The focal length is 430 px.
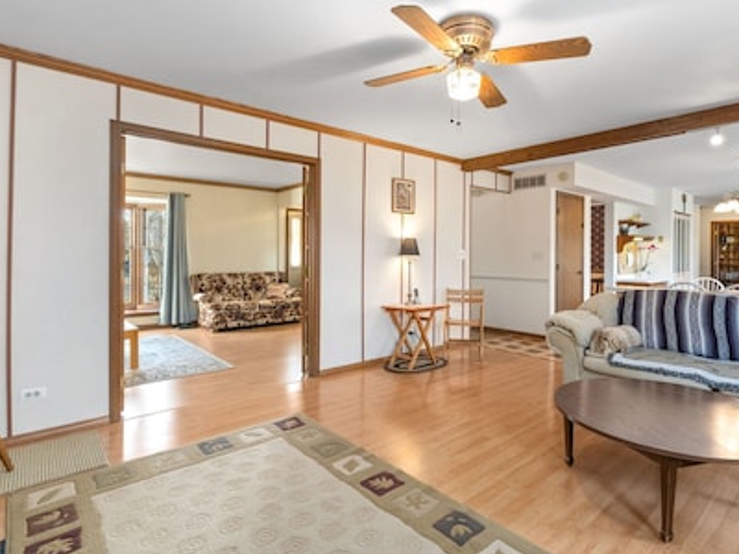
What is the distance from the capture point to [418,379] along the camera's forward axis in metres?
4.39

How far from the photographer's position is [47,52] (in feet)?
10.1

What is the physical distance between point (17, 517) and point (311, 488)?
4.36 ft

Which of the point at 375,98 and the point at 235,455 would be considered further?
the point at 375,98

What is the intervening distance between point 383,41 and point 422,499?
2.58m

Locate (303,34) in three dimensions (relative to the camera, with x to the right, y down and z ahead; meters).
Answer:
(-0.36, -1.43, 2.57)

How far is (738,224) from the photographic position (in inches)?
340

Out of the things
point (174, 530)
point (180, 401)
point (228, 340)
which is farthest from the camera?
point (228, 340)

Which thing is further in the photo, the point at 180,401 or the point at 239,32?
the point at 180,401

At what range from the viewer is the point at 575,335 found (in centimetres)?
338

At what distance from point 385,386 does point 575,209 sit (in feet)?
14.4

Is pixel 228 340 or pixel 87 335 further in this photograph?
pixel 228 340

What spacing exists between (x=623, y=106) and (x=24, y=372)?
4.89 meters

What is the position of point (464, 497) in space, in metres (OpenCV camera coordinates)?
(0.50, 1.12, 2.22)

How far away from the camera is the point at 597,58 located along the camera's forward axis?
2612mm

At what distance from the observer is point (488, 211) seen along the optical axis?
687 centimetres

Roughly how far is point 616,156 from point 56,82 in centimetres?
567

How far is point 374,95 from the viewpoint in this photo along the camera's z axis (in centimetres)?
351

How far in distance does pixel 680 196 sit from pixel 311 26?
8.26 metres

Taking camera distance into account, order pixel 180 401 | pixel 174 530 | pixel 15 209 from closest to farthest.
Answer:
pixel 174 530 → pixel 15 209 → pixel 180 401

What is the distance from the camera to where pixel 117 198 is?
3449 millimetres

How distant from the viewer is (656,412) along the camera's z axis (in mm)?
2113

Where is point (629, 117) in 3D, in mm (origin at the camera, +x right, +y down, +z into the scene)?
(2440, -1494, 3722)
